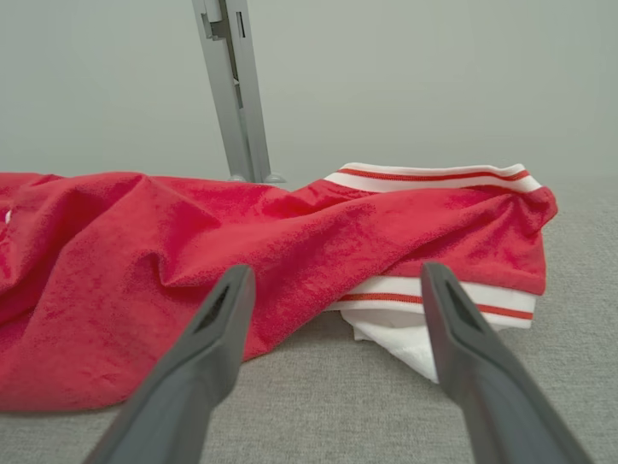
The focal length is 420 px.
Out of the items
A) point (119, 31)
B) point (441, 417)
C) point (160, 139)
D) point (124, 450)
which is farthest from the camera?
point (160, 139)

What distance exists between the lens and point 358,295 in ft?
0.696

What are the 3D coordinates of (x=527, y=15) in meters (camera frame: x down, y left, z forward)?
(-0.306, -0.310, 0.592)

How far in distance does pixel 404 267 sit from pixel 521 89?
0.572 meters

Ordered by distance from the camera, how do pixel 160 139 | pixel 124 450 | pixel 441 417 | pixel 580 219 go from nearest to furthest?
pixel 124 450 → pixel 441 417 → pixel 580 219 → pixel 160 139

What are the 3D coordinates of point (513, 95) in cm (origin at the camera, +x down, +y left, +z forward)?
(-21.1, -31.7, 64.8)

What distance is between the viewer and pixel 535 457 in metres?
0.059

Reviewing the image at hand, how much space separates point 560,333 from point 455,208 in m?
0.097

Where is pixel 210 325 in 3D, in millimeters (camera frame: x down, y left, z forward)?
(20, 21, 88)

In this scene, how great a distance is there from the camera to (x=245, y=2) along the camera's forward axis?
0.620 meters

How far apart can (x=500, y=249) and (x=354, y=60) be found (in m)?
0.516

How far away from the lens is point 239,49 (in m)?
0.656

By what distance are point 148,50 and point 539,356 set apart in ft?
2.244

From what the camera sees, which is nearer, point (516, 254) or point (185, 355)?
point (185, 355)

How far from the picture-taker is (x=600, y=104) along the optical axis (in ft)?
2.109

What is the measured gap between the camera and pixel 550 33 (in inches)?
23.62

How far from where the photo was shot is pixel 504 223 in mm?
205

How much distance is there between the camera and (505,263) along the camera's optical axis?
0.660ft

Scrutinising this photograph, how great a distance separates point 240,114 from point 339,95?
16.9cm

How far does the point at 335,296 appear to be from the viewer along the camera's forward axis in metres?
0.213

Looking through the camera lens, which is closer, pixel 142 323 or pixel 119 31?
pixel 142 323

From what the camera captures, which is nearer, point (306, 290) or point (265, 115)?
point (306, 290)

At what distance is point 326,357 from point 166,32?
2.008ft
